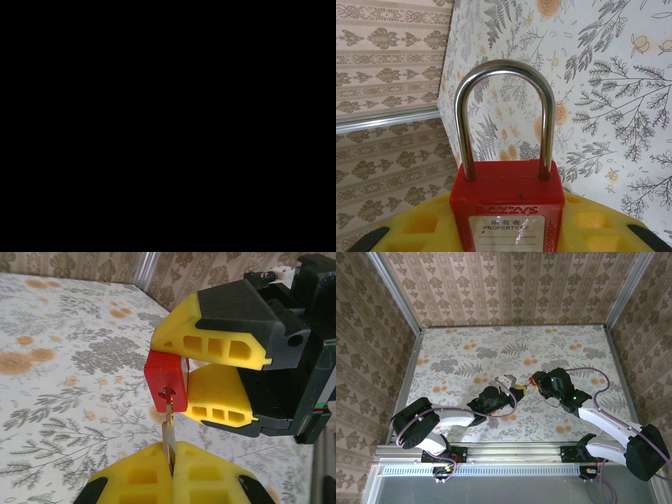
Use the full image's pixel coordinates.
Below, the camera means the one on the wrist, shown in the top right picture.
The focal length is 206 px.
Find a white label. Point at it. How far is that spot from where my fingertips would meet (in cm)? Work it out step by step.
Where the fingertips would meet: at (508, 204), depth: about 9.3 cm
White label: at (507, 228), depth: about 7.3 cm
Ahead = object depth - fingertip depth = 7.3 - 9.3 = -2.0 cm
Right of the fingertips: about -0.1 cm
Down from the fingertips: about 0.1 cm
Total distance = sqrt(ahead^2 + right^2 + down^2) = sqrt((-2.0)^2 + (-0.1)^2 + 0.1^2) = 2.0 cm
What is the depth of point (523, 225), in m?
0.072
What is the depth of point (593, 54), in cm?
20.9
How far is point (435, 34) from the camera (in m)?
0.577
